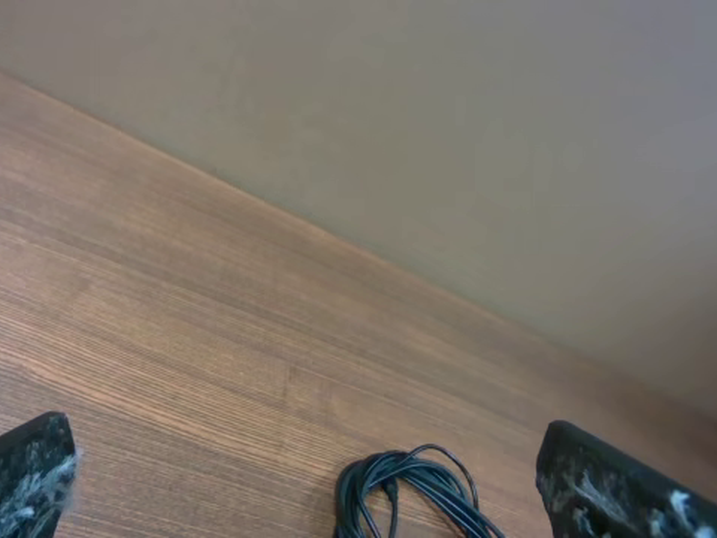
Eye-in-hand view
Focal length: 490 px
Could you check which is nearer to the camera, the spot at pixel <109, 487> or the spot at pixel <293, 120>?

spot at pixel <109, 487>

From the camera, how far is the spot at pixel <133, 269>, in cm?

37.5

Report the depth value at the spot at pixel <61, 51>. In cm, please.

51.9

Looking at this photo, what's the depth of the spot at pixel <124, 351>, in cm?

30.6

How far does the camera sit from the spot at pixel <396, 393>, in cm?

43.6

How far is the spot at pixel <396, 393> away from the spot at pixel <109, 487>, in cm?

25.8

